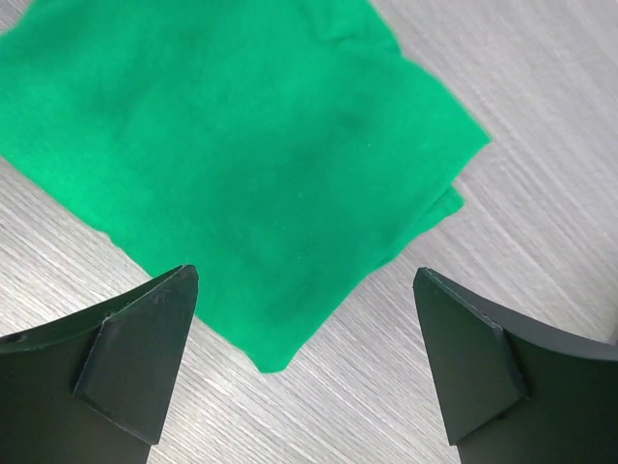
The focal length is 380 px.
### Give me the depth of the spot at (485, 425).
9.1cm.

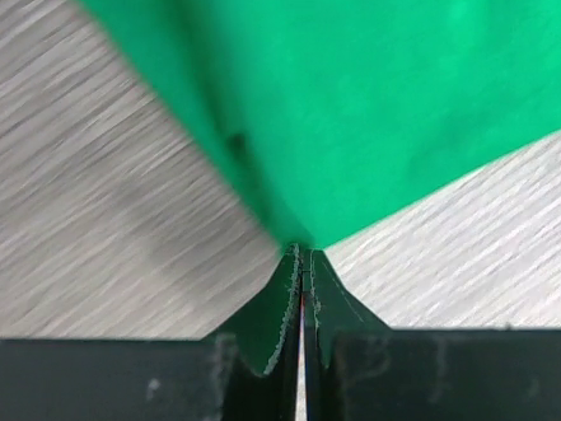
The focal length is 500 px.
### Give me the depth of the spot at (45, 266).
15.3cm.

